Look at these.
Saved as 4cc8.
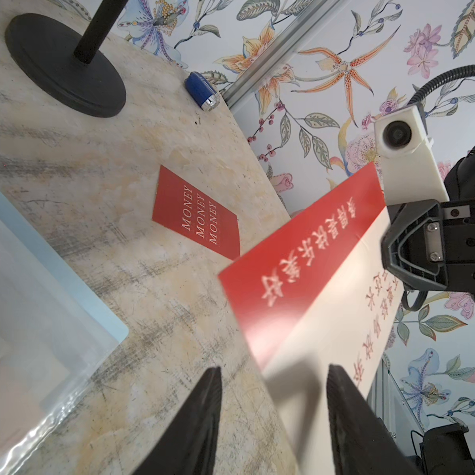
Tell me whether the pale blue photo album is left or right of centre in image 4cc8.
left
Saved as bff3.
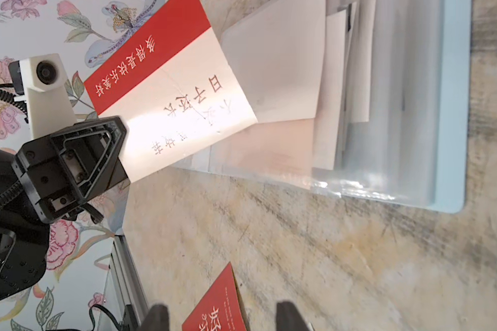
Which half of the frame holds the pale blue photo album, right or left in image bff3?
right
